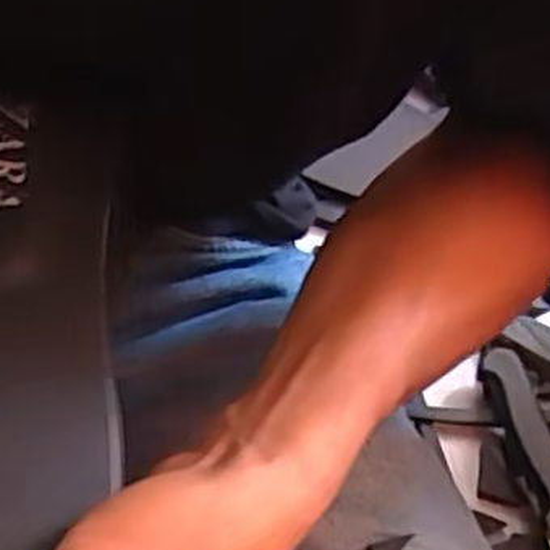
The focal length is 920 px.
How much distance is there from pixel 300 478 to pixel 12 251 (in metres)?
0.126

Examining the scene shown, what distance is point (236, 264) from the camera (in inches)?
18.32

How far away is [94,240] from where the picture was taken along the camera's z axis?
1.060 ft

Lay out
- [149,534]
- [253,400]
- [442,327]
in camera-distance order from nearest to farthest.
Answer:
[149,534]
[253,400]
[442,327]

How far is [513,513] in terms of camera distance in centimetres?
55.3

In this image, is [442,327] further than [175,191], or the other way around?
[175,191]

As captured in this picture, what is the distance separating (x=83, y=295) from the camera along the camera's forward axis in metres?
0.312

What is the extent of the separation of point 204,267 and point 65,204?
0.438 ft

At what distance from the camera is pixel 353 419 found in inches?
11.62

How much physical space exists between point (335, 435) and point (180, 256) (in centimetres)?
17.6

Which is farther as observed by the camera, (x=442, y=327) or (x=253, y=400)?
(x=442, y=327)

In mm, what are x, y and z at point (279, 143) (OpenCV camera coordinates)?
(1, -50, 365)

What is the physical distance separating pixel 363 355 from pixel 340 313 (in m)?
0.022

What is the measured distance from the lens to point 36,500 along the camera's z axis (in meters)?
0.272

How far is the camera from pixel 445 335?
1.117ft

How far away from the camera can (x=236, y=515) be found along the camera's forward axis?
0.846 feet

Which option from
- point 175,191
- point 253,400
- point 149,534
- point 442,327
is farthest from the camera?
point 175,191

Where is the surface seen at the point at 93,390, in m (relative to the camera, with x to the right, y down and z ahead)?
(-0.060, 0.038, 0.299)

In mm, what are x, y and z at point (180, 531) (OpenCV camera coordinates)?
(-26, 72, 250)

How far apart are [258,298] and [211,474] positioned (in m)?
0.203

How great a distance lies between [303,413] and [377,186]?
0.406 feet

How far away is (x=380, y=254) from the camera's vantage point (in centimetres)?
34.3
